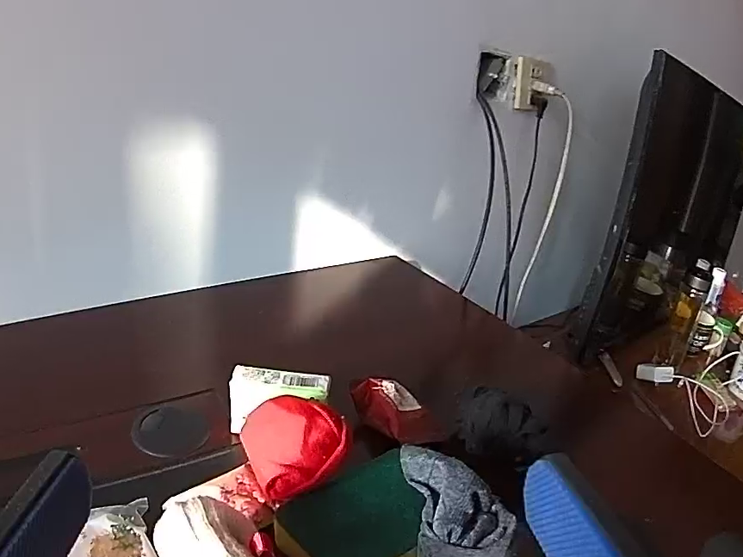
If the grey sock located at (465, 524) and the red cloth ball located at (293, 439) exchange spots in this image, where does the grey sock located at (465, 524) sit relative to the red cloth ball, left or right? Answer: Left
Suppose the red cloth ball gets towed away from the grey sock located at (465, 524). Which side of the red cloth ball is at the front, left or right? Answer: Left
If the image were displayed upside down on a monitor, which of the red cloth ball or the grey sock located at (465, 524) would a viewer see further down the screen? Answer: The red cloth ball
